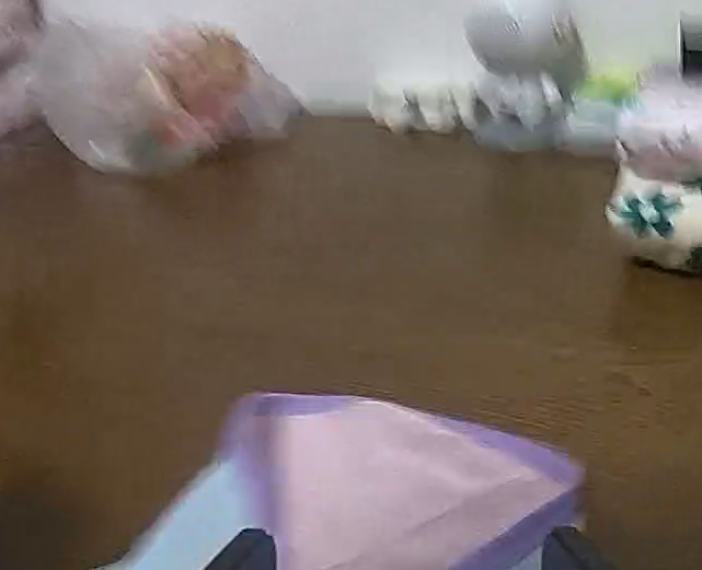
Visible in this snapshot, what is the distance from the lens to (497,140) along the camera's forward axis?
65.5 cm

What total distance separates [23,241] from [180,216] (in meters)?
0.133

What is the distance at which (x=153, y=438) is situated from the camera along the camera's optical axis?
0.369m

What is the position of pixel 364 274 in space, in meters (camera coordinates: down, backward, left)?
(-0.006, -0.482, -0.008)

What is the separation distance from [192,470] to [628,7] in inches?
19.54

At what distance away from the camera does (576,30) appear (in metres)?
0.630

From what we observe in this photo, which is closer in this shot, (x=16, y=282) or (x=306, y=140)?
(x=16, y=282)

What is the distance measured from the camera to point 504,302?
433mm

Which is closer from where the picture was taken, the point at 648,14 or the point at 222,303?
the point at 222,303

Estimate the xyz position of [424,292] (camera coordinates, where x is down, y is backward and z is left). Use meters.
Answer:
(0.004, -0.454, -0.040)

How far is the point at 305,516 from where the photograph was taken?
30.3 centimetres

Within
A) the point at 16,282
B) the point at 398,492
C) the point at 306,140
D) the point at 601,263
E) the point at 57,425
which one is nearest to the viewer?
the point at 398,492

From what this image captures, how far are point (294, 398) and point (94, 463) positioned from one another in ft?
0.320

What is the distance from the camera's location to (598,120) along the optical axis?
0.606 metres

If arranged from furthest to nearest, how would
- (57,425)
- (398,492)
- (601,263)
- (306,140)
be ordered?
(306,140) > (601,263) > (57,425) > (398,492)

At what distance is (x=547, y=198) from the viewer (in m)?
0.548

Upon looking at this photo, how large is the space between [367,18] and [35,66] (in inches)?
12.76

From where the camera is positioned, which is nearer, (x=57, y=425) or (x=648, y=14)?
(x=57, y=425)

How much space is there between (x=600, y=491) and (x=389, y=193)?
332 mm

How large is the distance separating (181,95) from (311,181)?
159 millimetres

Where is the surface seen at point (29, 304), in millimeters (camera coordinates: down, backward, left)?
(10, -512, 212)

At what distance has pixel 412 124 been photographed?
716 mm

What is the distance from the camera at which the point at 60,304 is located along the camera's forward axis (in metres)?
0.505
